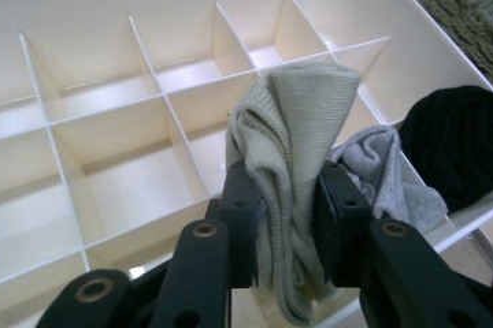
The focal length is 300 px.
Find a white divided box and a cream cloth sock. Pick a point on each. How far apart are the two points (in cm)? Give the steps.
White divided box: at (108, 82), depth ≈ 20.9 cm
Cream cloth sock: at (288, 118), depth ≈ 8.9 cm
Gap in the image plane ≈ 12.1 cm
Depth gap = 20.9 - 8.9 = 12.0 cm
Straight-line distance = sqrt(gap in the image plane^2 + depth gap^2) = sqrt(12.1^2 + 12.0^2) = 17.0 cm
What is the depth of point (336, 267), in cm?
7.8
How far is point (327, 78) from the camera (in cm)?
8.4
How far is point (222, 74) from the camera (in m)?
0.229
